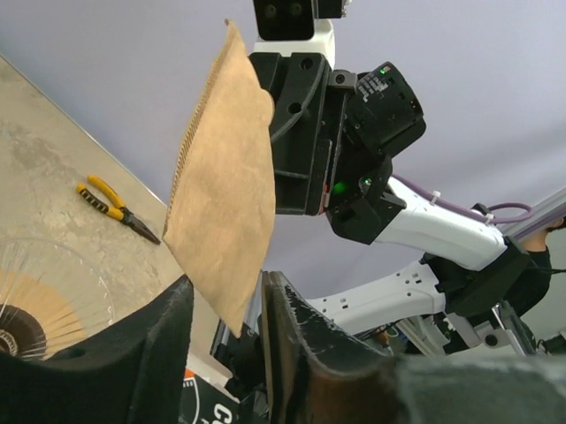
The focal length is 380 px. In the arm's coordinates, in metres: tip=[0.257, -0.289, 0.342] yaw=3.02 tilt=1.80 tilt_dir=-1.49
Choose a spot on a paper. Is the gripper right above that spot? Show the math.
Paper: at (223, 198)
Going straight down, the gripper lands at: (214, 293)
Gap right in the image ≈ -0.019 m (as if seen from straight overhead; perspective puts the point's pixel right of the landing spot)
Gap up in the image ≈ 0.019 m
Image right, in the arm's axes = (cos(yaw), sin(yaw)) = (cos(3.02), sin(3.02)) = (-0.993, 0.121)
Image up, in the arm's axes = (-sin(yaw), cos(yaw)) = (-0.121, -0.993)
Move = gap right · image right + gap up · image up = -0.019 · (-0.993, 0.121) + 0.019 · (-0.121, -0.993) = (0.017, -0.021) m
Goal = tip + move = (0.257, -0.289) + (0.017, -0.021) = (0.274, -0.310) m
Distance to move = √(0.017² + (-0.021)²) = 0.027 m
Lined up (within 0.02 m)? 0.027 ≥ 0.02, so no
